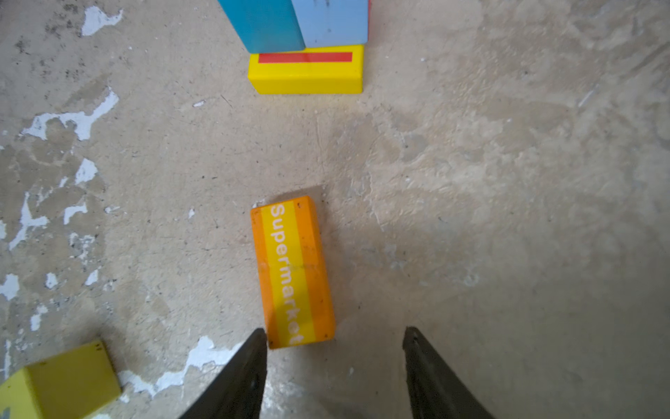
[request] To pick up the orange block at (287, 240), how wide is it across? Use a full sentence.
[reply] The width across the orange block at (287, 240) works out to 29 millimeters.
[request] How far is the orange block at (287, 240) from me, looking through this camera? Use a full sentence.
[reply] Seen from the camera, the orange block at (287, 240) lies at a depth of 105 millimeters.
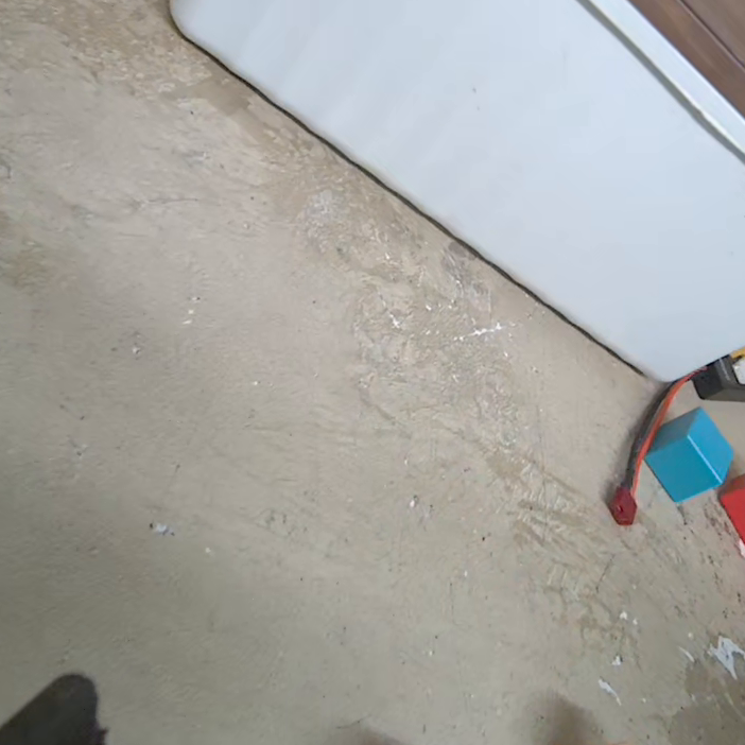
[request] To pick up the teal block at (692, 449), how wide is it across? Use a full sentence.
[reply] The width across the teal block at (692, 449) works out to 39 millimeters.
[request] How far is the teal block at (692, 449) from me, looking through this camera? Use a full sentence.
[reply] Seen from the camera, the teal block at (692, 449) lies at a depth of 357 millimeters.
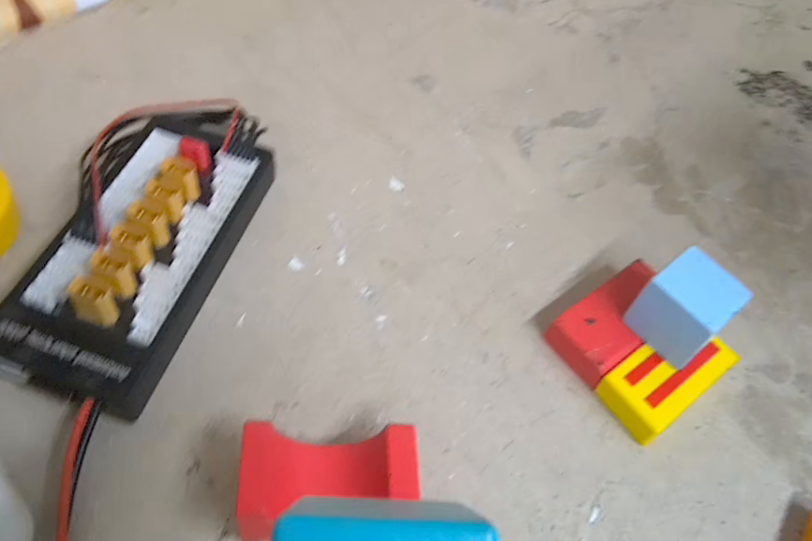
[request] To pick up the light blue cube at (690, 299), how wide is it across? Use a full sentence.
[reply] The width across the light blue cube at (690, 299) works out to 41 millimeters.
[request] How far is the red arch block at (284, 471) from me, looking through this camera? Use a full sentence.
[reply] Seen from the camera, the red arch block at (284, 471) lies at a depth of 216 millimeters.
